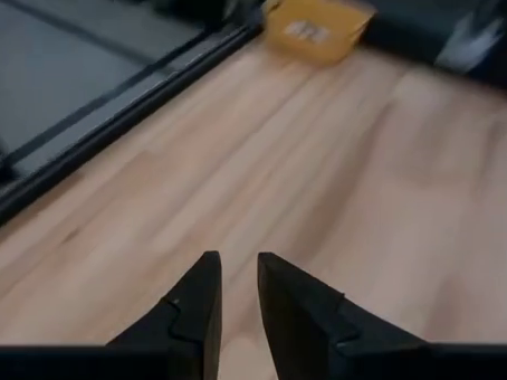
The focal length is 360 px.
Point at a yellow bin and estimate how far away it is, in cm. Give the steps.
Position in the image: (317, 26)
Edge pixels: (264, 32), (362, 32)
Apparent size = 362 - 264 = 98 px
Real size ≈ 15.4 cm
Distance from the camera = focal length * real size / apparent size = 360 * 15.4 / 98 = 56.6 cm
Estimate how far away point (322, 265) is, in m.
0.349
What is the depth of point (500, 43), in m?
0.517
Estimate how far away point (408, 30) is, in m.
0.618
